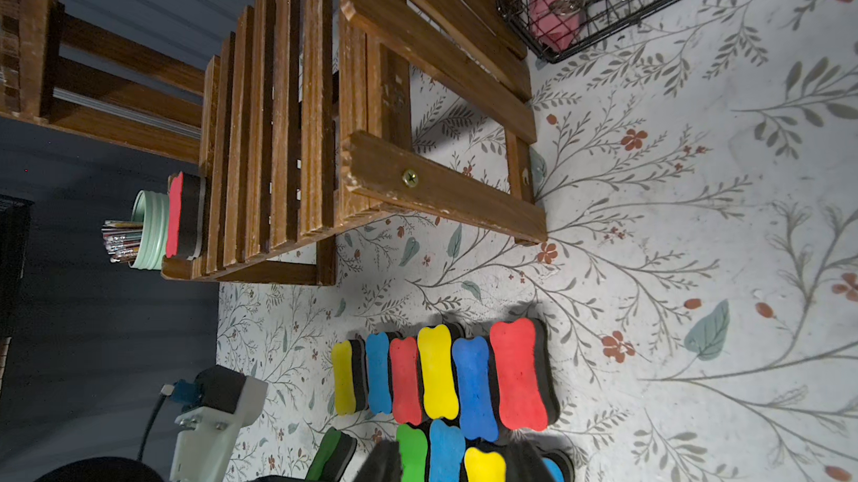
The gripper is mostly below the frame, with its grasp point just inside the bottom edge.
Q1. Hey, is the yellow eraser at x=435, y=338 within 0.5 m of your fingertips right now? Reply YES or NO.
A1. YES

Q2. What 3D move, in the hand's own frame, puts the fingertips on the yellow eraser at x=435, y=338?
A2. left by 0.020 m, down by 0.108 m, forward by 0.182 m

